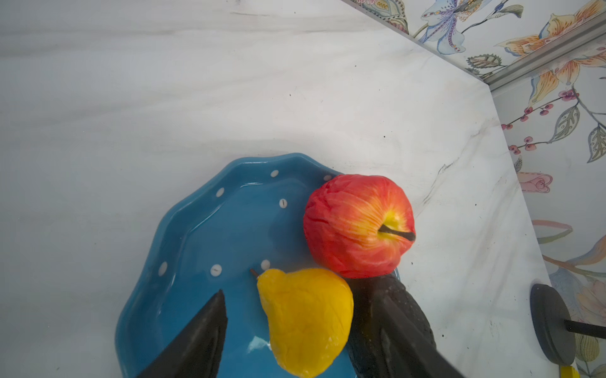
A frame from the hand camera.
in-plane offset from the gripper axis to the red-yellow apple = right by 3.0 centimeters and up by 1.7 centimeters
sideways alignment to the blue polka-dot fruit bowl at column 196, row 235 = left by 6.4 centimeters
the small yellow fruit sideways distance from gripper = right by 0.2 centimeters
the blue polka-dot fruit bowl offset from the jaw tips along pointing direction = 4.2 centimeters
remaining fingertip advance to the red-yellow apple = 3.2 centimeters
